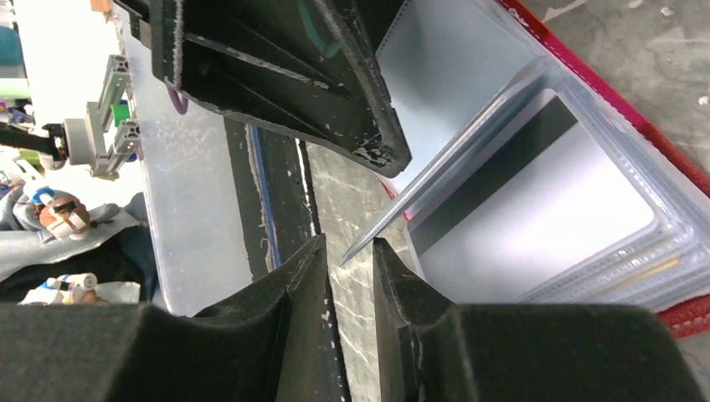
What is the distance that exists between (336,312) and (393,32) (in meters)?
0.184

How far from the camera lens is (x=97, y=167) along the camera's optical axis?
84.7 cm

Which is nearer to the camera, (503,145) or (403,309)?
(403,309)

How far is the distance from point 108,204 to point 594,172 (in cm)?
118.9

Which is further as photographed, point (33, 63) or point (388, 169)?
point (33, 63)

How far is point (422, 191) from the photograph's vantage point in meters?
0.151

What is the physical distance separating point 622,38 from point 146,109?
25.25 inches

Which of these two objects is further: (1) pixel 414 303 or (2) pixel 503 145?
(2) pixel 503 145

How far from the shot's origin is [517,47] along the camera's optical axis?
0.424ft

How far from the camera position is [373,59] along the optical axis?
105 mm

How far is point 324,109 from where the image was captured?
0.400 feet

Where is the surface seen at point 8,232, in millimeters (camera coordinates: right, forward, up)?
(-932, 951, -87)

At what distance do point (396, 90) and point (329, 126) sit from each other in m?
0.061

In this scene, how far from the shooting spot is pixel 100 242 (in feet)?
3.316

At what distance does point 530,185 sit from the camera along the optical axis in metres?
0.121

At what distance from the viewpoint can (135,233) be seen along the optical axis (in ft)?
3.381

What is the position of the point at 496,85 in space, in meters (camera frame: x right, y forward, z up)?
(0.052, 0.139, 0.044)

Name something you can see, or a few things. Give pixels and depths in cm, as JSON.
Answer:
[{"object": "grey card", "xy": [537, 193], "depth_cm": 11.9}]
